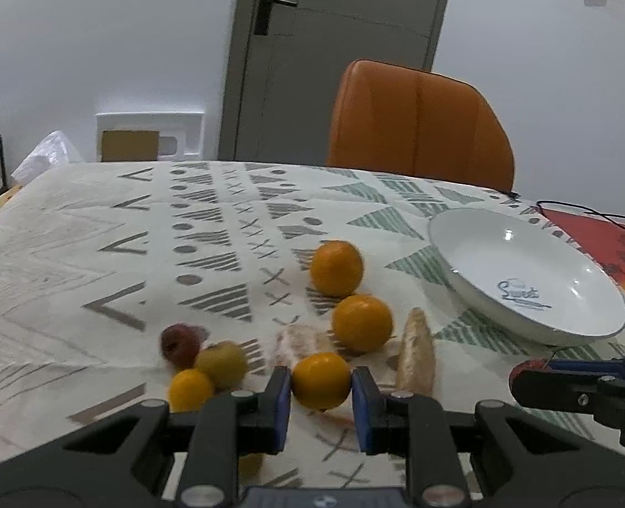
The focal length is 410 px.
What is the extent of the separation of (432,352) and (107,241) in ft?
0.876

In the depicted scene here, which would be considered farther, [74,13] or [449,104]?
[74,13]

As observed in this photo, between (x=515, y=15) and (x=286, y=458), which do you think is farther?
(x=515, y=15)

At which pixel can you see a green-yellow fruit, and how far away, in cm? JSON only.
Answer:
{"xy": [221, 363], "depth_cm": 20.5}

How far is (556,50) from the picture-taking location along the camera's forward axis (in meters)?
0.991

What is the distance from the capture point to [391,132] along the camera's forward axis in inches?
31.54

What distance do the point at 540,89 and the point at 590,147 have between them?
0.282 metres

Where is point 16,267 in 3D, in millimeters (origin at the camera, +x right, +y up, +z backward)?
(-233, -7, -261)

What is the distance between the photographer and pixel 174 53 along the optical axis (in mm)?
1415

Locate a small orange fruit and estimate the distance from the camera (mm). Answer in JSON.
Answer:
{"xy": [191, 388], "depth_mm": 187}

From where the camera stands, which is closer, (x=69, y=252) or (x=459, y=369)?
(x=459, y=369)

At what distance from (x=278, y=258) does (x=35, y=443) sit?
0.218 metres

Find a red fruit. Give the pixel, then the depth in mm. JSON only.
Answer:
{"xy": [180, 344], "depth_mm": 213}

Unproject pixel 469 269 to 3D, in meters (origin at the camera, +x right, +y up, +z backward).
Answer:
(0.144, -0.013, -0.359)

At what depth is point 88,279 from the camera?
0.265 metres

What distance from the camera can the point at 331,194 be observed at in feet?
1.512

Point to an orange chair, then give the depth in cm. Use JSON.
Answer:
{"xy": [419, 126], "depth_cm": 84.7}

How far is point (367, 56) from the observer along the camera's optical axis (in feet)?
5.228

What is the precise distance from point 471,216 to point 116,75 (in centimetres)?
152.7

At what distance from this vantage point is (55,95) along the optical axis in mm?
1347

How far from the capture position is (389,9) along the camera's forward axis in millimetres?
1504
